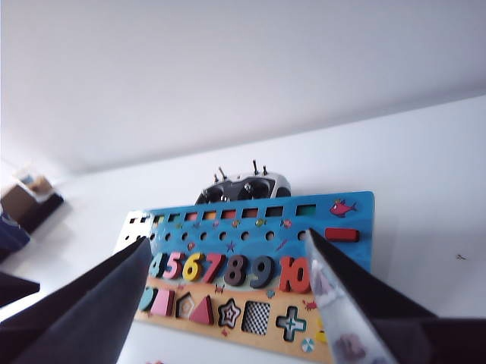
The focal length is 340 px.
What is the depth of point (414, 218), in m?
0.411
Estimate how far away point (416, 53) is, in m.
0.525
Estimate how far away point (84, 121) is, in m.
0.932
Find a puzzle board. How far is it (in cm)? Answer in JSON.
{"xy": [228, 277], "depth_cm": 42.2}
